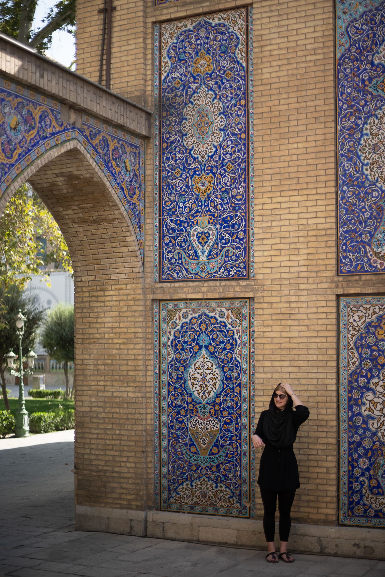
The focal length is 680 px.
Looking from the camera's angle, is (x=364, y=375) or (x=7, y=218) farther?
(x=7, y=218)

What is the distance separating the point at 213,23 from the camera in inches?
306

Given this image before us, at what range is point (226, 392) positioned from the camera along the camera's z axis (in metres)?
7.47

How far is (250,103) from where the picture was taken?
24.7ft

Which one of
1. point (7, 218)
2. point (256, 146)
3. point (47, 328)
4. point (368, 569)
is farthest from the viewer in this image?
point (47, 328)

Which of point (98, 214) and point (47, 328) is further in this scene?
point (47, 328)

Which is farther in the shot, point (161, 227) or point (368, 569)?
point (161, 227)

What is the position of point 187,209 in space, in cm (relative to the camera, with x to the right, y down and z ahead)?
(-6, -90, 776)

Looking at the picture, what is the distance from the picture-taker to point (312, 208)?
282 inches

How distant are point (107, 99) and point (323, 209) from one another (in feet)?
8.47

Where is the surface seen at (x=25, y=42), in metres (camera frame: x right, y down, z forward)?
(-3.54, -5.20, 14.38)

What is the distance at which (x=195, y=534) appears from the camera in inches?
294

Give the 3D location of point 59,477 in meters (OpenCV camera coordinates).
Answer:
(-2.33, 3.30, 11.86)

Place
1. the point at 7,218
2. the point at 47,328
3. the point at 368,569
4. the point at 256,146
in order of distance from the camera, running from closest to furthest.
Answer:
the point at 368,569 → the point at 256,146 → the point at 7,218 → the point at 47,328

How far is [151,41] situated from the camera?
8.03 meters

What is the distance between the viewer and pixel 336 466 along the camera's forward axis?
693 centimetres

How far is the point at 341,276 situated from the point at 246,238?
44.4 inches

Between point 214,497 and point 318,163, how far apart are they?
3.80 m

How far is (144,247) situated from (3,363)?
16.0 m

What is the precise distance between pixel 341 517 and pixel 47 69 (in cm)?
528

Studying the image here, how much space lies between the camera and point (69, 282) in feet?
131

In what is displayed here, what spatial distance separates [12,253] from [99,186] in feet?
26.9

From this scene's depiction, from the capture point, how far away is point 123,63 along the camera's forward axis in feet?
26.6
